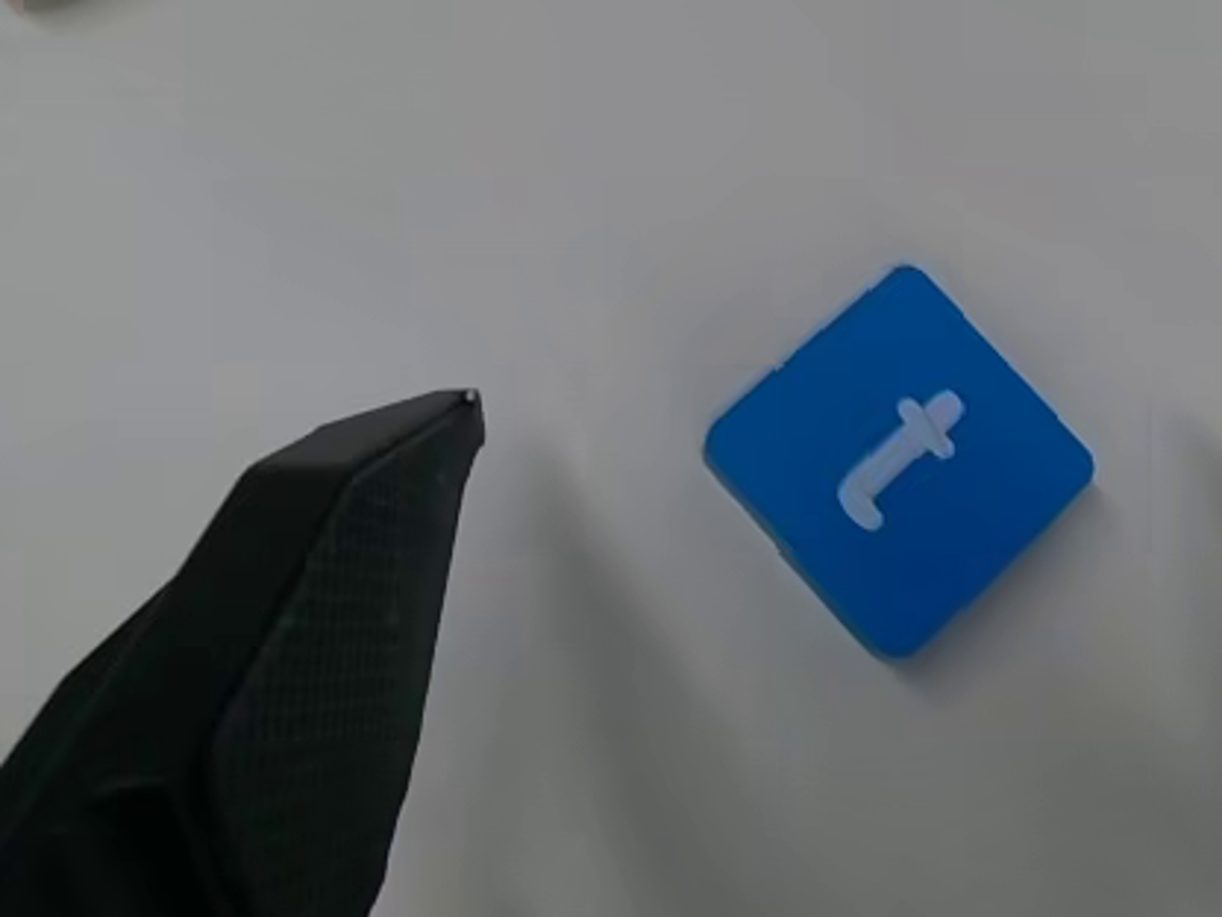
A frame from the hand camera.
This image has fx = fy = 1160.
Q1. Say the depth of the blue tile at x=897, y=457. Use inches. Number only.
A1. 4.7

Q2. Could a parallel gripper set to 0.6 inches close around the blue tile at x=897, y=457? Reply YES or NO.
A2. NO

